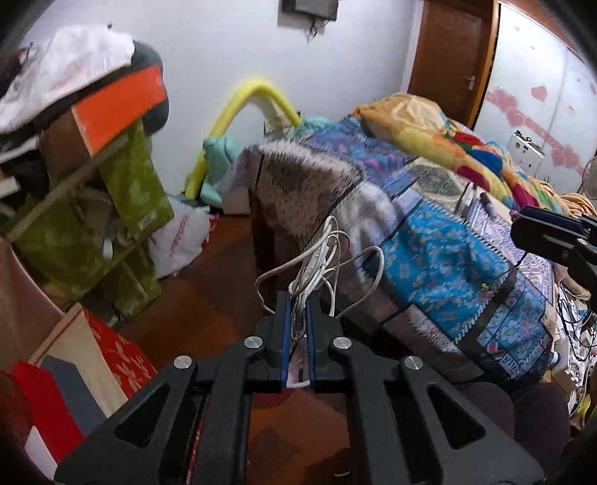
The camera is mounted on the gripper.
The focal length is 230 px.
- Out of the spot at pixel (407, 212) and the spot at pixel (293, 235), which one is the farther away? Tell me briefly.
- It's the spot at pixel (293, 235).
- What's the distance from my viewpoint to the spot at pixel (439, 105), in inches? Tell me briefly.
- It's about 82.0 inches away.
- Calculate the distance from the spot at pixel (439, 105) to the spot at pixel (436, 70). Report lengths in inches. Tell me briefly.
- About 18.8 inches.
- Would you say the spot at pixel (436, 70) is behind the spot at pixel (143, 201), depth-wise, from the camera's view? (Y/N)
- Y
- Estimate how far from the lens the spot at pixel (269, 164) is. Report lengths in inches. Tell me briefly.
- About 18.7 inches from the camera.
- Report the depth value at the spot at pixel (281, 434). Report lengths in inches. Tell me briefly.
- I'd estimate 18.5 inches.
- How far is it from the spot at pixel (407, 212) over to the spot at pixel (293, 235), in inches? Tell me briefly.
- Close to 9.7 inches.
